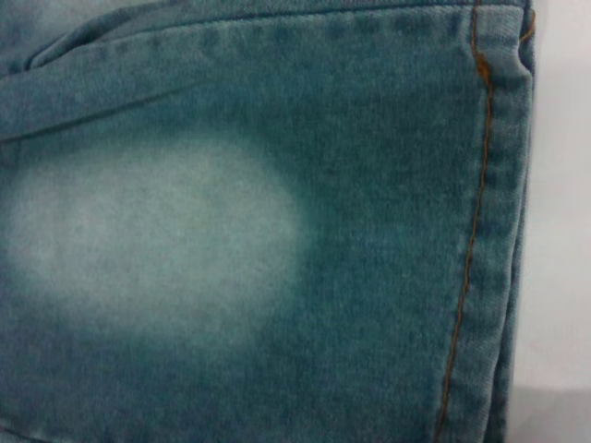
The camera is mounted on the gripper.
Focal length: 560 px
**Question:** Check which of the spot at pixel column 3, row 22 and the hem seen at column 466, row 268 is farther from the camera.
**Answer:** the spot at pixel column 3, row 22

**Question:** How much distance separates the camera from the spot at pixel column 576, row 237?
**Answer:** 180mm

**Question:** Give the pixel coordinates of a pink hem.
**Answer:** no pink hem visible

